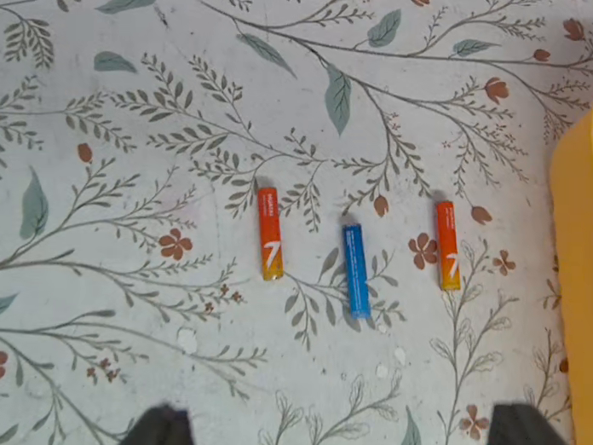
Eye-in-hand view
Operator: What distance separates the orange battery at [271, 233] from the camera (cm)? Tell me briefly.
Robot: I'd estimate 28.9 cm.
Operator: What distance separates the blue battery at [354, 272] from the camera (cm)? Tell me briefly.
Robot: I'd estimate 29.0 cm.
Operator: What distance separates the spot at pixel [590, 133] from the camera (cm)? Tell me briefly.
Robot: I'd estimate 25.6 cm.
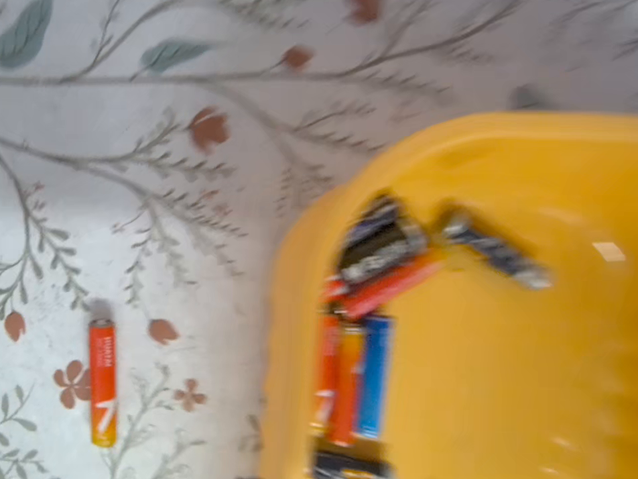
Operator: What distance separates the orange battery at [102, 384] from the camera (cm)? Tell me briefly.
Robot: I'd estimate 14.8 cm.
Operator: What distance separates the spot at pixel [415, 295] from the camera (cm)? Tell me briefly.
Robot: I'd estimate 18.8 cm.
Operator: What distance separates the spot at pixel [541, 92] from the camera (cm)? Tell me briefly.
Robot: I'd estimate 20.4 cm.
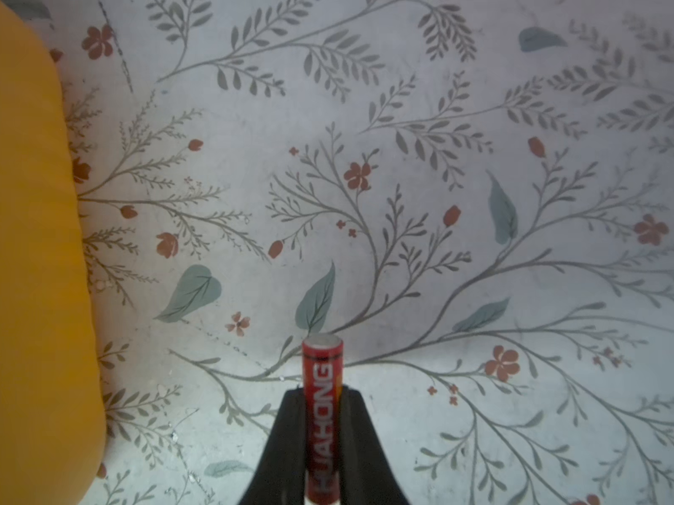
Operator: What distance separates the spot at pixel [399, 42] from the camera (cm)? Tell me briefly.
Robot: I'd estimate 13.8 cm.
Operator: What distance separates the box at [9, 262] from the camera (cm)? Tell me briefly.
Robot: I'd estimate 8.9 cm.
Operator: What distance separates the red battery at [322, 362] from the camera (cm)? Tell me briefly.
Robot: I'd estimate 7.4 cm.
